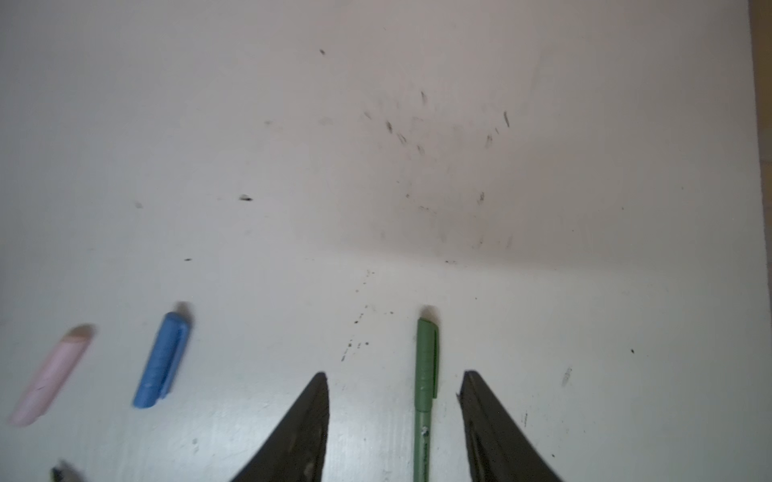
the green pen near (426, 376) side-to-side offset	Right 2.4cm.
depth of the green pen near (426, 376)	19.2cm.
